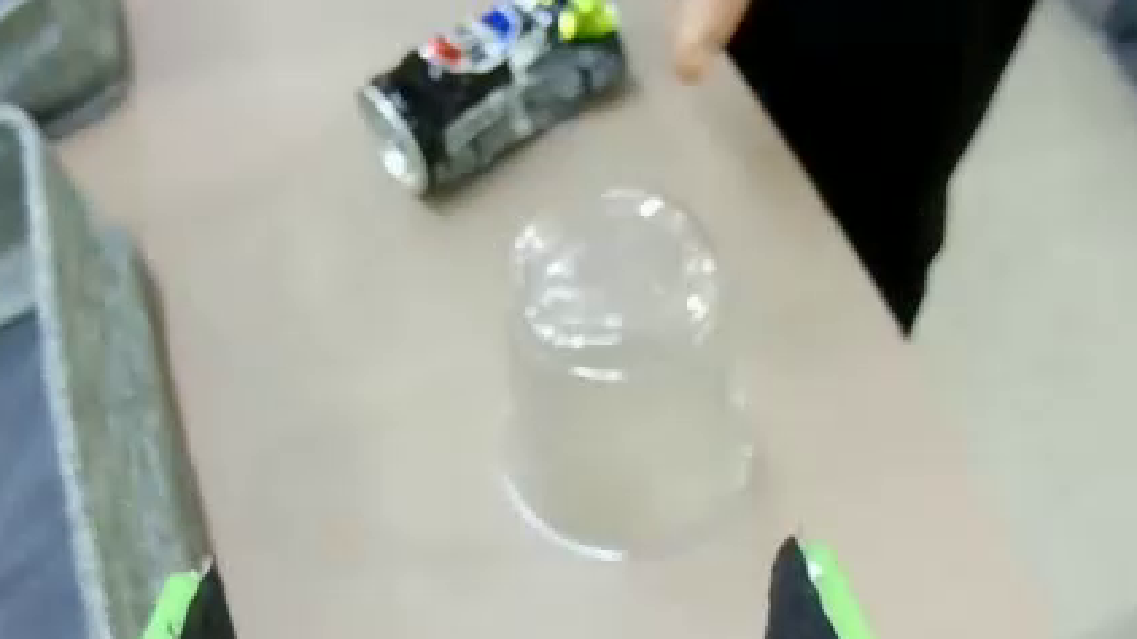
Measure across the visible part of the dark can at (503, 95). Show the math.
Actual span ≈ 5.3 cm
Endpoints: (465, 26), (527, 137)
Apparent span = √((527 − 465)² + (137 − 26)²) = 127 px
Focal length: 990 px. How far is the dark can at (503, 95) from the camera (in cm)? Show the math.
Depth = focal length × actual span / apparent span = 990 × 5.3 / 127 = 41.3 cm
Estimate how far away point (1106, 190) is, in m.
1.346
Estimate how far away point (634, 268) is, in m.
0.248
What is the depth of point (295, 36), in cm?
48.3
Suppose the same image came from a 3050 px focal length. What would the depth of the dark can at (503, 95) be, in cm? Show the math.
Depth = focal length × actual span / apparent span = 3050 × 5.3 / 127 = 127.3 cm
